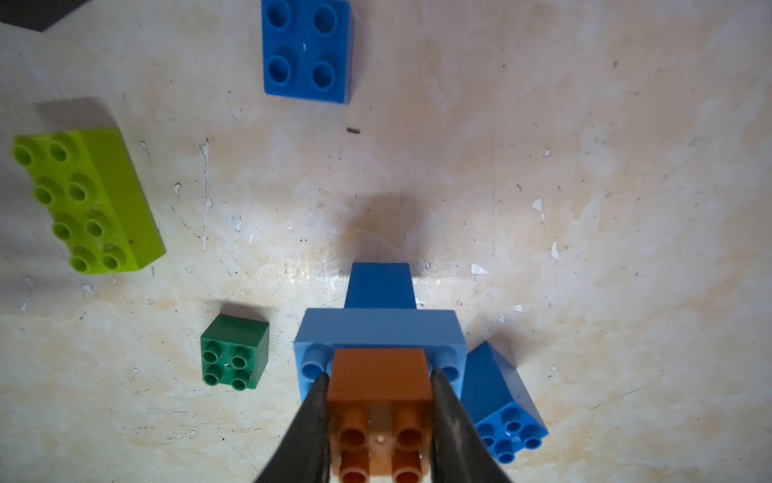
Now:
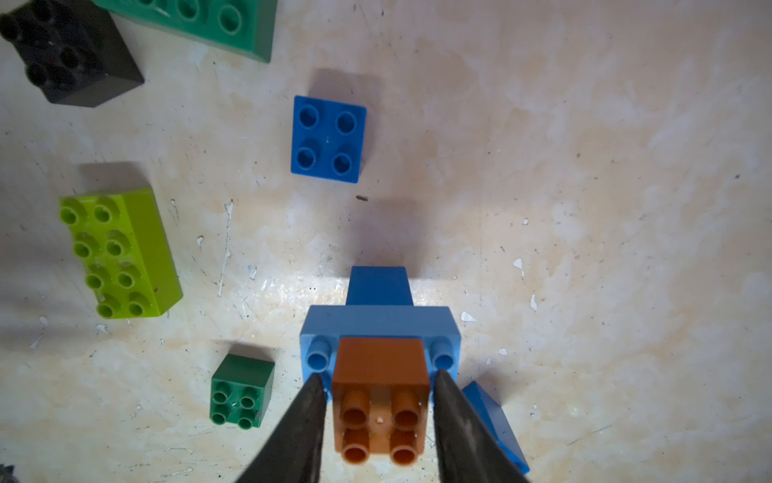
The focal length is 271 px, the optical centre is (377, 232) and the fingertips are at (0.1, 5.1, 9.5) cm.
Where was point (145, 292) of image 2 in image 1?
[119, 244]
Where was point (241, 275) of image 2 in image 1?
[225, 227]
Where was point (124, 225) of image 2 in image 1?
[86, 166]
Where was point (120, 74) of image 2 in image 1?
out of view
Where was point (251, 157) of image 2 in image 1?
[224, 86]
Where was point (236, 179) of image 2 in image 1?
[209, 114]
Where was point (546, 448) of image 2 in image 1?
[565, 413]
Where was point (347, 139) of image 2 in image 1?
[328, 43]
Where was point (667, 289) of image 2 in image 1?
[717, 231]
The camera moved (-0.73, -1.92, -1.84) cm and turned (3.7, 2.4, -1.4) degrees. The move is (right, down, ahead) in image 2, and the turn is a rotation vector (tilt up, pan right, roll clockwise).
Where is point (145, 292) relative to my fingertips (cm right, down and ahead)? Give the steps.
Same point in image 1: (119, 244)
Lens distortion: small
Corrected for the turn = (119, 244) rotated by (-3.7, -2.4, 1.4) degrees = (95, 256)
Parallax in x = 95 − 145 = -50 px
Pixels from centre = 95 − 377 = -282 px
Depth = (focal length × move right − pixels from centre × move ahead) / parallax = (271 × (-0.73) − (-282) × (-1.84)) / (-50) = (-197.83 − 518.88) / (-50) = -716.71 / (-50) = 14.3 cm
Right of the camera ≈ -12.3 cm
Down from the camera ≈ 3.0 cm
Offset = (right, down, depth) − fingertips = (-12.3, 3.0, 14.3) − (0.1, 5.1, 9.5) = (-12.4, -2.1, 4.8) cm
Between the fingers? no
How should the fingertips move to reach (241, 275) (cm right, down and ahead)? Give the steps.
Same point in image 1: (225, 227)
Lens distortion: small, but non-square pixels can throw off triangulation
Estimated depth ≈ 16.2 cm
Right of the camera ≈ -8.1 cm
Down from the camera ≈ 2.4 cm
Offset = (right, down, depth) − fingertips = (-8.1, 2.4, 16.2) − (0.1, 5.1, 9.5) = (-8.2, -2.7, 6.7) cm
Between the fingers? no
